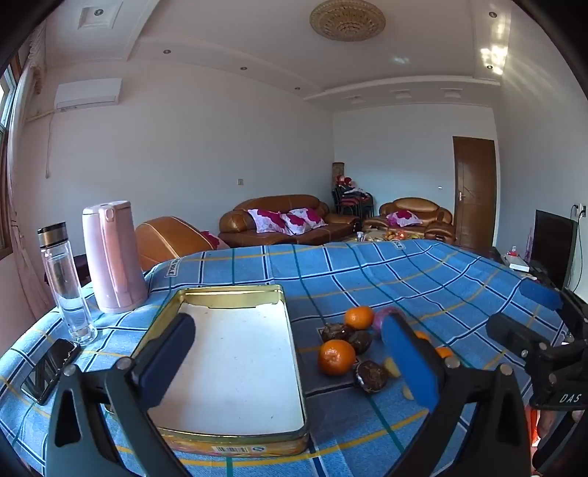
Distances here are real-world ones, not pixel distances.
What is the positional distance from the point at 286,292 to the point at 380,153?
441.6cm

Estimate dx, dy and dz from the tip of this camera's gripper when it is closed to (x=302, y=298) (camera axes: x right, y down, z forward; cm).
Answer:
(3.1, 6.1, 31.6)

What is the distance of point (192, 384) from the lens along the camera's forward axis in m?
0.22

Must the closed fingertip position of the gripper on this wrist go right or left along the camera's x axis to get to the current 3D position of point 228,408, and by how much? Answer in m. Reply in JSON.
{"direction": "left", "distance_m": 0.063}

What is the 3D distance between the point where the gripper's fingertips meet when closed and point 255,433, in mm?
146

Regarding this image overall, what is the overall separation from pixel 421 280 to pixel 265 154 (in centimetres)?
323.6

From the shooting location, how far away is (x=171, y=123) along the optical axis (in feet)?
6.82

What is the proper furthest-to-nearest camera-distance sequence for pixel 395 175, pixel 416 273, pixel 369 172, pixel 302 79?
pixel 369 172 → pixel 395 175 → pixel 302 79 → pixel 416 273

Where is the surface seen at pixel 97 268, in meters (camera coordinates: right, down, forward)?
(-0.386, 0.035, 0.336)

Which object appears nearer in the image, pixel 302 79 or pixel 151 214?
pixel 151 214

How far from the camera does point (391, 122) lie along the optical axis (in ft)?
11.74

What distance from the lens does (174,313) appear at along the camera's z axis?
349 millimetres

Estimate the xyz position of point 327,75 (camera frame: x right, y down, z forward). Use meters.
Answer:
(0.637, -2.808, 2.737)

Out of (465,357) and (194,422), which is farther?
(465,357)

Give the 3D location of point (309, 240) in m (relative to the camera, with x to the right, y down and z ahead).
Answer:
(0.270, -0.120, 2.672)

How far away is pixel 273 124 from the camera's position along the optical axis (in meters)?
3.23

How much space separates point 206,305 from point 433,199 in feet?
14.23

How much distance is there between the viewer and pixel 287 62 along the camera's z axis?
2.35 m

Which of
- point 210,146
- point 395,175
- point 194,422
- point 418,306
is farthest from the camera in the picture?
point 395,175

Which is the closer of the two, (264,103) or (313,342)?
(313,342)

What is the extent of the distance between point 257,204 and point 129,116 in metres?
2.08

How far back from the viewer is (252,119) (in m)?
2.91

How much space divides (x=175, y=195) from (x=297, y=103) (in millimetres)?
2814

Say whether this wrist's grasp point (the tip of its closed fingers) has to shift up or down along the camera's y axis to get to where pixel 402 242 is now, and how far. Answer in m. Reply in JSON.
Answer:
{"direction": "up", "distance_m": 0.059}

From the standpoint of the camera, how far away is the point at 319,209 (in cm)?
379.8

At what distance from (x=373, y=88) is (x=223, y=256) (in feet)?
13.13

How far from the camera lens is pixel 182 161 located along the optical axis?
2317 mm
